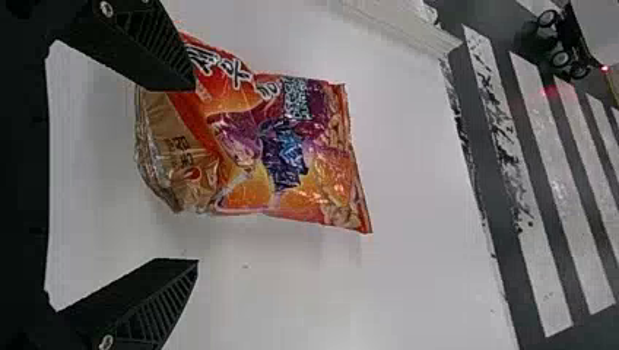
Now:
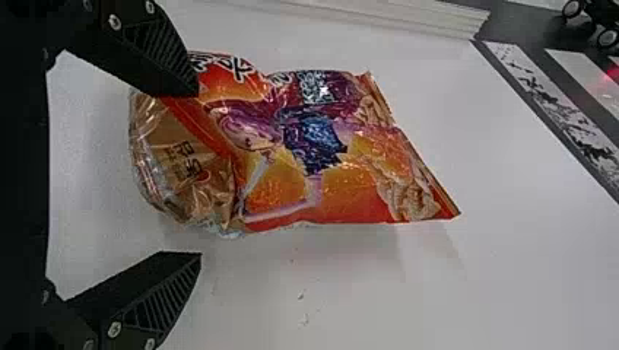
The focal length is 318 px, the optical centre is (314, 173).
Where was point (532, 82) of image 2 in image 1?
[486, 80]
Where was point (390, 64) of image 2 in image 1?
[366, 71]
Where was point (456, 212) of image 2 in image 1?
[369, 229]
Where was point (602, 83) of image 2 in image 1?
[537, 99]
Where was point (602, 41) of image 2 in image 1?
[555, 60]
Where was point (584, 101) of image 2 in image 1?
[518, 111]
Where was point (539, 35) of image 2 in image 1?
[511, 35]
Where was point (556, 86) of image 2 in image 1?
[503, 90]
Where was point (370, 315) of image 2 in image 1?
[290, 286]
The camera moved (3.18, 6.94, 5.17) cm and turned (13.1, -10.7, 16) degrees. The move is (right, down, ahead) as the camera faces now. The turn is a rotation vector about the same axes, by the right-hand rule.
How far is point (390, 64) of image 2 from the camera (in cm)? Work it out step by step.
In image 1: (366, 71)
Lens distortion: small
Corrected for the turn = (366, 71) rotated by (-13.1, 10.7, -16) degrees = (404, 125)
Parallax in y = 125 - 64 = 61 px
Pixels from centre = 125 - 173 = -48 px
Depth = (focal length × move down - pixels from centre × move ahead) / parallax = (318 × 6.94 - (-48) × 5.17) / 61 = (2206.92 - (-248.16)) / 61 = 2455.08 / 61 = 40.2 cm
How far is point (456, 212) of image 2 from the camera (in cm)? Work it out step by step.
In image 1: (369, 229)
Lens distortion: small
Corrected for the turn = (369, 229) rotated by (-13.1, 10.7, -16) degrees = (465, 284)
Parallax in y = 284 - 212 = 72 px
Pixels from centre = 284 - 173 = 111 px
Depth = (focal length × move down - pixels from centre × move ahead) / parallax = (318 × 6.94 - 111 × 5.17) / 72 = (2206.92 - 573.87) / 72 = 1633.05 / 72 = 22.7 cm
